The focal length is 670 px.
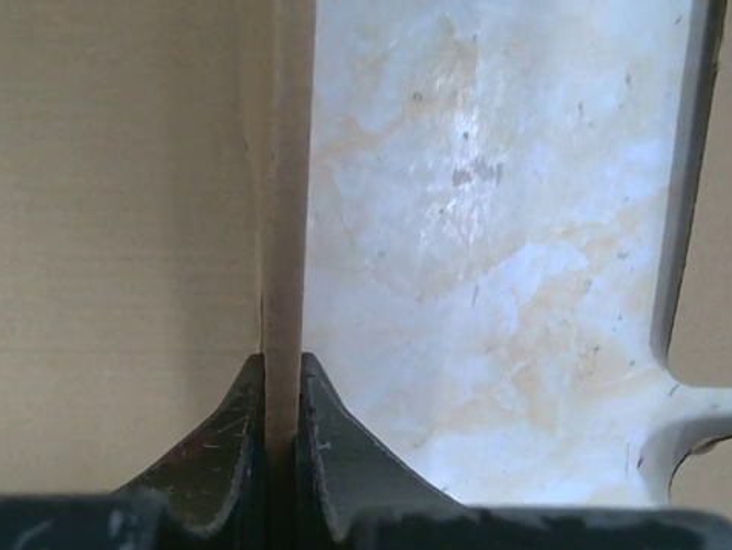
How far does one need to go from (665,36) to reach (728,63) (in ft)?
0.045

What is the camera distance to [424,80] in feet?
0.467

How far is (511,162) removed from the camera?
15.2cm

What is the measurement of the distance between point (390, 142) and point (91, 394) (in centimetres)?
9.2

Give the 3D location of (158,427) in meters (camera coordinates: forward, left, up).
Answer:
(0.161, 0.052, -0.038)

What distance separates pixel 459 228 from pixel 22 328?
4.08 inches

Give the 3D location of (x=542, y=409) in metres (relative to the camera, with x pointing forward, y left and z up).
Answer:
(0.176, -0.045, -0.035)

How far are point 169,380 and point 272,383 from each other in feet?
0.162

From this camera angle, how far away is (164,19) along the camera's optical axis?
5.07 inches

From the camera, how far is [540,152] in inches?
5.97

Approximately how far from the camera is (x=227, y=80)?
0.134 meters

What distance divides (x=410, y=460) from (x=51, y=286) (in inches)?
3.95

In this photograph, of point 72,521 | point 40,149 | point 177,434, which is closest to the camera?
point 72,521

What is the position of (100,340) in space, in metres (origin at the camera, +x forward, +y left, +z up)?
(0.150, 0.062, -0.015)

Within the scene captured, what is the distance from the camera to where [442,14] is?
138 mm

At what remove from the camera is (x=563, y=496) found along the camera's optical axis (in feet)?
0.615

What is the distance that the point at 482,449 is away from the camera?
0.179 m

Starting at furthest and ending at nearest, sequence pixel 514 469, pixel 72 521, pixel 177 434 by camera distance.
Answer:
pixel 514 469, pixel 177 434, pixel 72 521

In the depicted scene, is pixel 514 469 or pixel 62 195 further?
pixel 514 469

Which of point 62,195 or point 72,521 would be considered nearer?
point 72,521

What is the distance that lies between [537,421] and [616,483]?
0.106 feet

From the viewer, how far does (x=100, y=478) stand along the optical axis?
0.164 m
